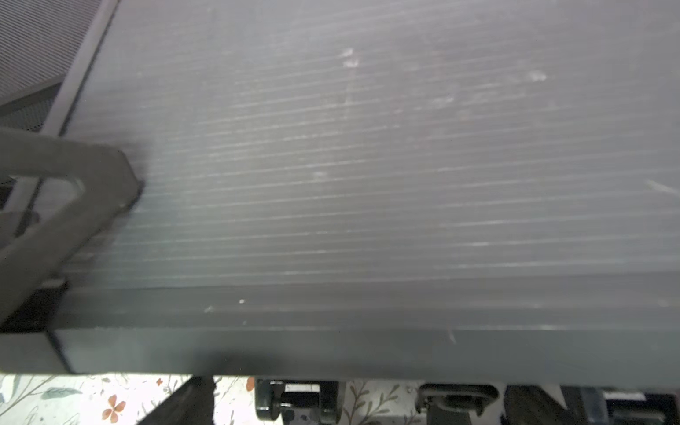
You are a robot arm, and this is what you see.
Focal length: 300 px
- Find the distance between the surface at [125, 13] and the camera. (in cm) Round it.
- 15 cm
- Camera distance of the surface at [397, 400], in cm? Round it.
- 14 cm
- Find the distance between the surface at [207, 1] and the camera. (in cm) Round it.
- 14 cm
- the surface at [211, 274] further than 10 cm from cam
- no
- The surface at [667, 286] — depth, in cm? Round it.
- 6 cm
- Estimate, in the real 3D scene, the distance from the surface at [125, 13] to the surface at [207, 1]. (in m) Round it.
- 0.04 m
